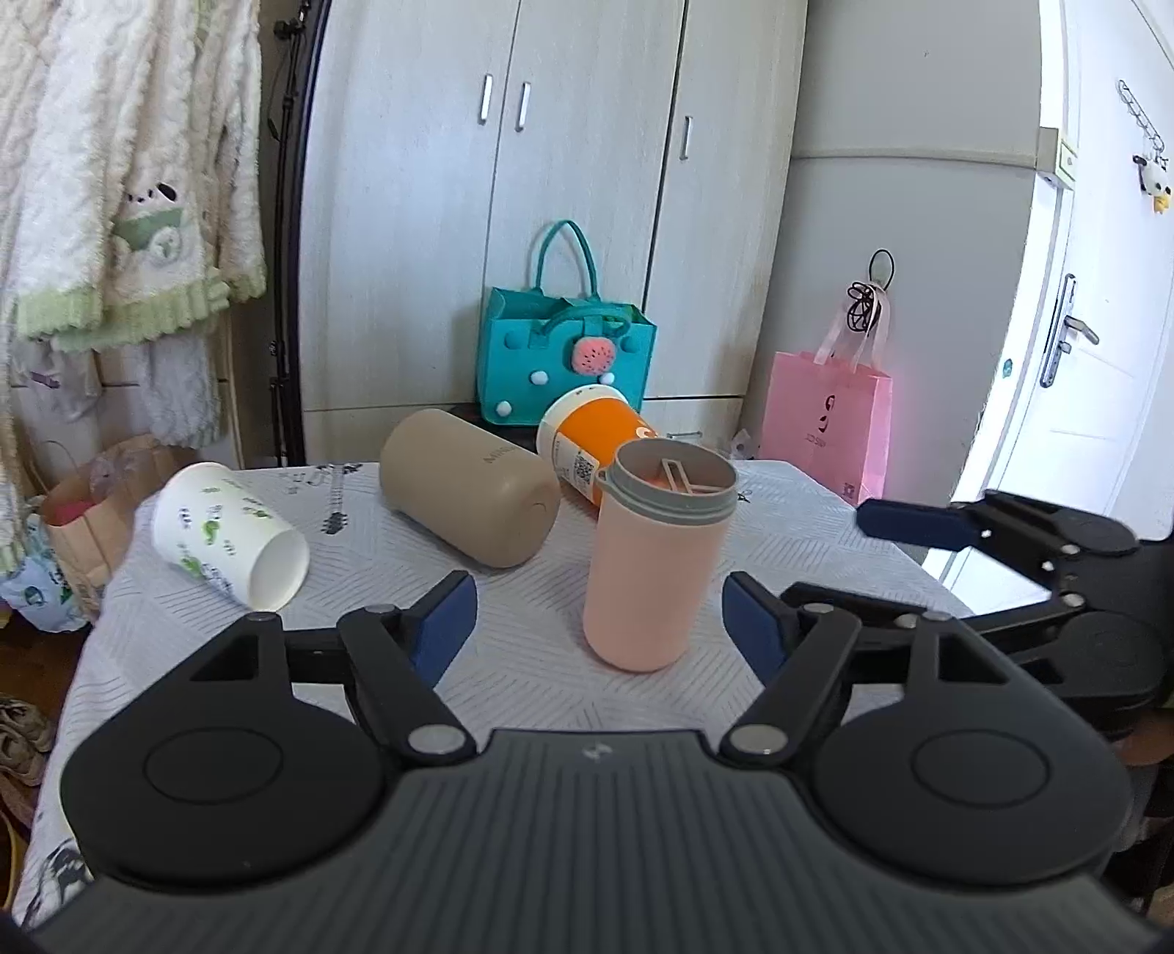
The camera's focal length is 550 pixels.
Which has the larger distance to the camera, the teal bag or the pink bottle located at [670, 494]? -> The teal bag
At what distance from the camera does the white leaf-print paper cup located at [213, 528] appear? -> Approximately 239 mm
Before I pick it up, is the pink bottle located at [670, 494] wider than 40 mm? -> Yes
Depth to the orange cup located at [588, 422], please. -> Approximately 409 mm
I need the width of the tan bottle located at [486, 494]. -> Approximately 71 mm
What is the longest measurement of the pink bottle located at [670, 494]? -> Approximately 119 mm
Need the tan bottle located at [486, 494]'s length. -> Approximately 121 mm
